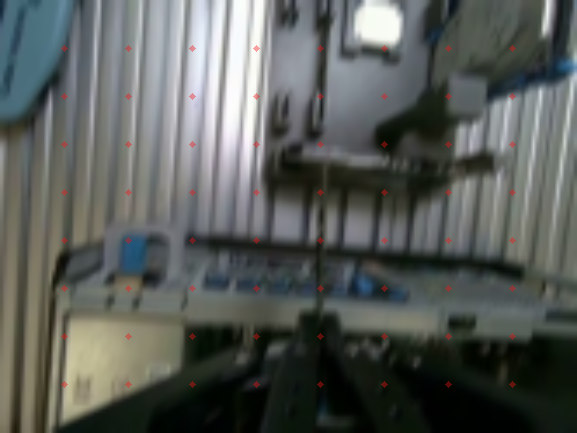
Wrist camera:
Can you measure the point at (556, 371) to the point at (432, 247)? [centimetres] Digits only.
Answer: 16.3
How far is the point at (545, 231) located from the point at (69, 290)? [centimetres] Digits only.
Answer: 48.6
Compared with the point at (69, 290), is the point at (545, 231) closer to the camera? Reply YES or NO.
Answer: NO
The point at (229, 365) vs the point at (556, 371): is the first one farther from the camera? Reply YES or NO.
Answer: NO
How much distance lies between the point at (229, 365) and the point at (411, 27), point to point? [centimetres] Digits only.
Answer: 39.6
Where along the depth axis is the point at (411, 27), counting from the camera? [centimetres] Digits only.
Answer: 37.2
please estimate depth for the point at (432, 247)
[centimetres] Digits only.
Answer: 40.3
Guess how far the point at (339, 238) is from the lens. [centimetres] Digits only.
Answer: 38.8
